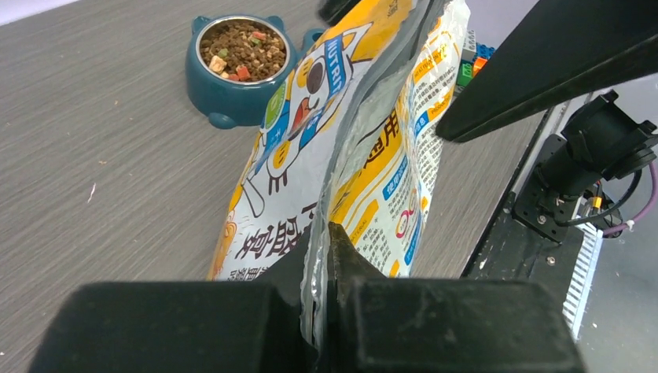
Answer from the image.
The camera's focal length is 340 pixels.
I'd like the distance from the camera to the pet food seen at [241, 46]. A rough figure will do. Write numbers in words. -> forty-three centimetres
What is the direct line distance between the spot at pixel [449, 197] and the teal bowl seen at [232, 100]? A rough figure will do. Write numbers in words. -> thirty-one centimetres
Checking: how far is the teal bowl seen at [232, 100] from my camera right now? A rough figure will do. Write numbers in words. -> forty-two centimetres
Compute the depth of the spot at pixel [443, 190] in camera coordinates. A rough figure will do. Write numbers in words. -> forty-five centimetres
Identify the one closer to the camera: the spot at pixel [371, 275] or the spot at pixel [484, 21]. -> the spot at pixel [371, 275]
Distance of the spot at pixel [53, 226] from the lens? A rough figure will do. Write numbers in words. -> thirty-four centimetres
distance from camera to the spot at pixel [115, 53]? A rough figure will do. Write numbers in words. -> forty-nine centimetres
